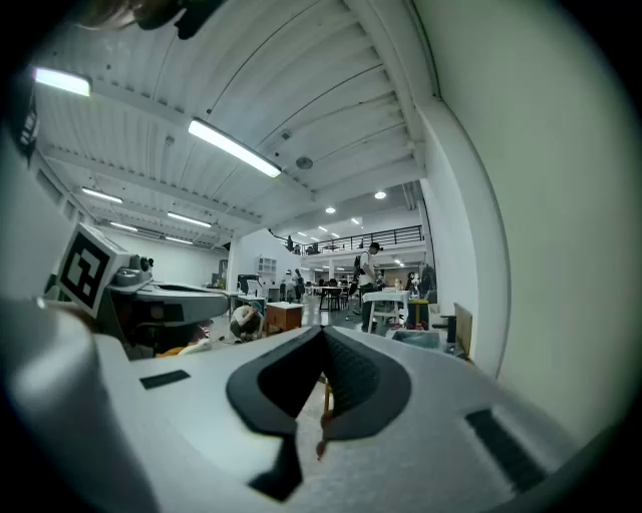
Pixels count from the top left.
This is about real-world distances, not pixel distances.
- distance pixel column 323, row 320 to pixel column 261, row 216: 314 cm
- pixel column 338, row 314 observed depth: 412 cm
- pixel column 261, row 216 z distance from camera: 388 cm
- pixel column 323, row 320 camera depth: 347 cm
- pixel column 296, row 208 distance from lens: 307 cm
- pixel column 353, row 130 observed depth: 148 cm
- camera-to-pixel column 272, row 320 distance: 256 cm
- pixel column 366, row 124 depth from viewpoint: 139 cm
